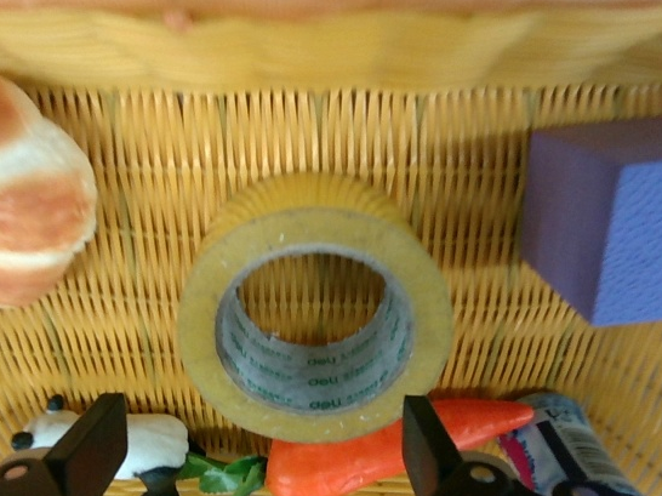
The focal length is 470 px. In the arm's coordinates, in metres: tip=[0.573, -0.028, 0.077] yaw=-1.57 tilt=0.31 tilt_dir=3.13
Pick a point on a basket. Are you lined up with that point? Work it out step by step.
Basket: at (412, 101)
Where the gripper would land: (273, 306)
Gap right in the image: about 0.063 m
Gap up in the image: about 0.100 m
Image right, in the arm's axes = (cos(yaw), sin(yaw)) = (cos(-1.57), sin(-1.57)) = (0.001, -1.000)
Image up, in the arm's axes = (-sin(yaw), cos(yaw)) = (1.000, 0.001)
Move = gap right * image right + gap up * image up = 0.063 * (0.001, -1.000) + 0.100 * (1.000, 0.001) = (0.100, -0.063) m
Goal = tip + move = (0.573, -0.028) + (0.100, -0.063) = (0.673, -0.091) m
Length of the move = sqrt(0.100^2 + (-0.063)^2) = 0.118 m
Lined up (within 0.02 m)? 0.118 >= 0.02, so no
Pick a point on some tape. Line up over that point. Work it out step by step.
Tape: at (285, 391)
Where the gripper would land: (273, 306)
Gap right in the image: about 0.006 m
Gap up in the image: about -0.024 m
Image right, in the arm's axes = (cos(yaw), sin(yaw)) = (cos(-1.57), sin(-1.57)) = (0.001, -1.000)
Image up, in the arm's axes = (-sin(yaw), cos(yaw)) = (1.000, 0.001)
Move = gap right * image right + gap up * image up = 0.006 * (0.001, -1.000) + (-0.024) * (1.000, 0.001) = (-0.024, -0.006) m
Goal = tip + move = (0.573, -0.028) + (-0.024, -0.006) = (0.549, -0.034) m
Length of the move = sqrt((-0.024)^2 + (-0.006)^2) = 0.025 m
Lined up already (within 0.02 m)? 0.025 >= 0.02, so no
